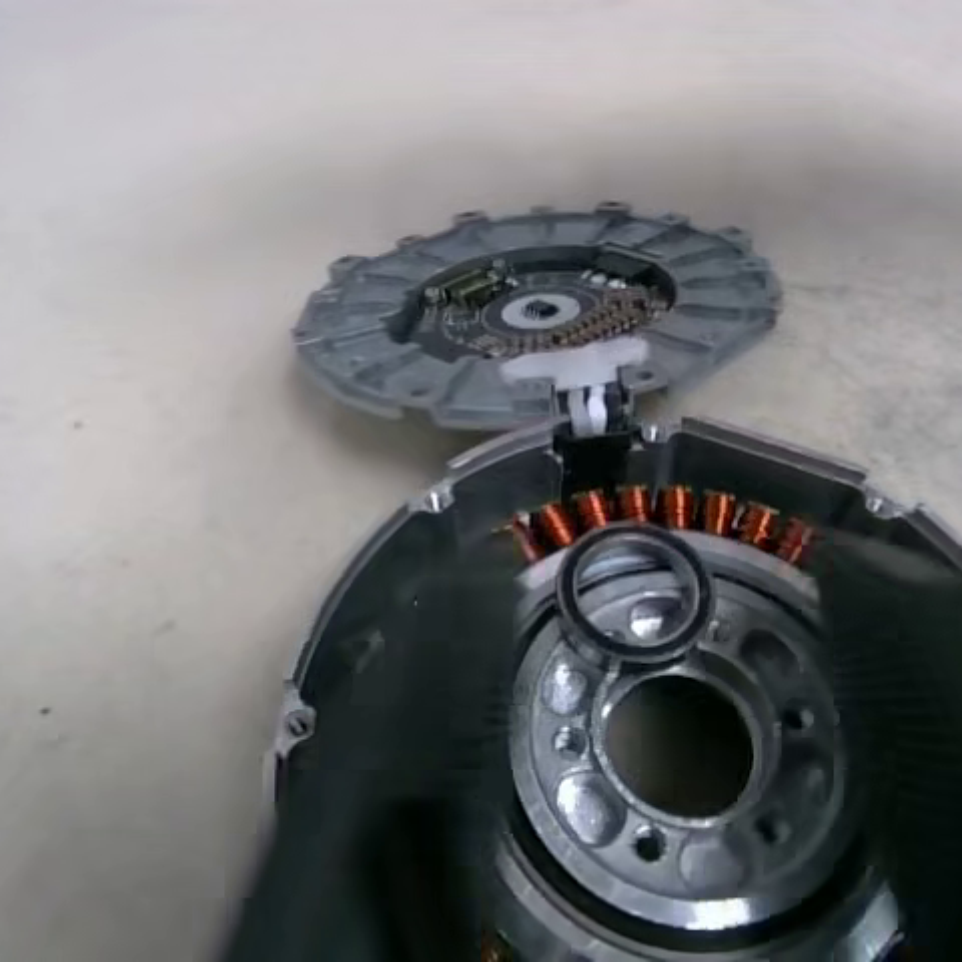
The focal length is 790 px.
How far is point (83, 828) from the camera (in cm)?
10.3
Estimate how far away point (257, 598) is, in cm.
12.8
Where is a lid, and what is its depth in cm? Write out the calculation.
Location: (486, 319)
Edges: (307, 366), (752, 254)
Apparent span = √((752 - 307)² + (366 - 254)²) = 459 px
Real span ≈ 8.9 cm
Distance from the camera = focal length · real span / apparent span = 790 · 8.9 / 459 = 15.3 cm
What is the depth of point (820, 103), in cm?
23.7
